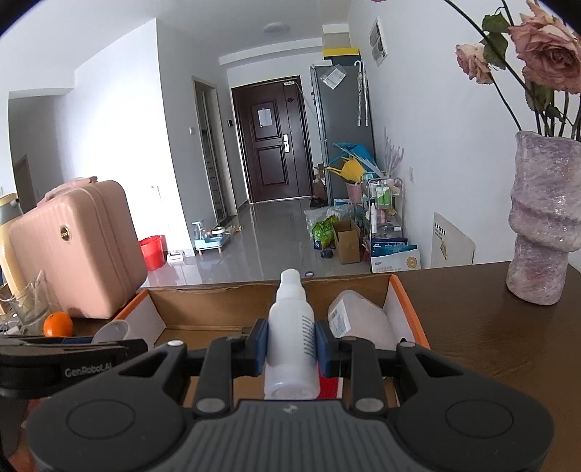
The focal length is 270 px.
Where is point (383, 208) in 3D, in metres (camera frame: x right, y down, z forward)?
(0.602, -0.356, 1.690)

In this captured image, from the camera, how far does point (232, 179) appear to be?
3.882 m

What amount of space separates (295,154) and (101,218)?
4.315m

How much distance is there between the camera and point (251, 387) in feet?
0.839

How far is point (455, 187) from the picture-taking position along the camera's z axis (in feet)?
3.108

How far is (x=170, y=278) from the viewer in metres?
2.409

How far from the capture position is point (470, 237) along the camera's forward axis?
2.854 feet

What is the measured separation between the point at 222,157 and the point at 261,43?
6.445 ft

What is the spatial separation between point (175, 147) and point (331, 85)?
1713 mm

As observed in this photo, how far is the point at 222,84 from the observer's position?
3.601 meters

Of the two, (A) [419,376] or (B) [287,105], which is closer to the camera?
(A) [419,376]

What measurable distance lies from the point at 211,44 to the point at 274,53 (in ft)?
3.409

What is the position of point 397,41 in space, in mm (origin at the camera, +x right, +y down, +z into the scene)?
(636, -1328, 1127)

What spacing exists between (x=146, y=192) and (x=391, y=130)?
2.415 m

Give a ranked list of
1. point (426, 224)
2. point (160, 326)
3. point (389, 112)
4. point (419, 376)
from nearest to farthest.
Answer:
point (419, 376)
point (160, 326)
point (426, 224)
point (389, 112)

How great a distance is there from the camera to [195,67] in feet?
8.820

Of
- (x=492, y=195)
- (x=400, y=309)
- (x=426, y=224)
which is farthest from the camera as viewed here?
(x=426, y=224)

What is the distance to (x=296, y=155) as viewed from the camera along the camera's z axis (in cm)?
430.3

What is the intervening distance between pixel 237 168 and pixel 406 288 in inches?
168.71

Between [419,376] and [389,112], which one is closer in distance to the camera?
[419,376]

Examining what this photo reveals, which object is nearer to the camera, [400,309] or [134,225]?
[400,309]

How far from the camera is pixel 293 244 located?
2733 millimetres

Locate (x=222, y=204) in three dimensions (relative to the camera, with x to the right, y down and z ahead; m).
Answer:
(-0.980, -0.809, 3.683)
